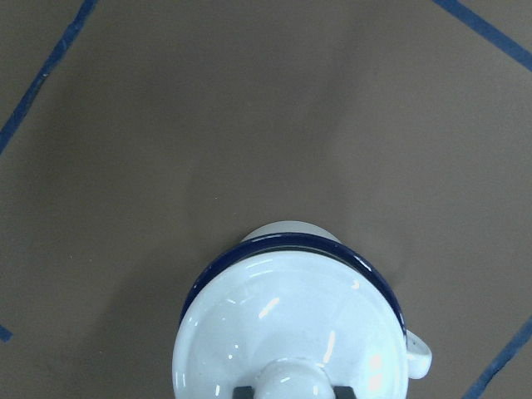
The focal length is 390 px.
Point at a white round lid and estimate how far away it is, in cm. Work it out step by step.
Location: (311, 312)
Opposite edges: (181, 324), (399, 324)
Size in the image = 399 − 181 = 218 px
Actual size ≈ 10.1 cm
Distance from the camera = focal length × actual size ÷ size in the image = 390 × 10.1 ÷ 218 = 18.1 cm
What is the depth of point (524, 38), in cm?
26.4
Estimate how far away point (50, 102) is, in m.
0.296
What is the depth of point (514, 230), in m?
0.273
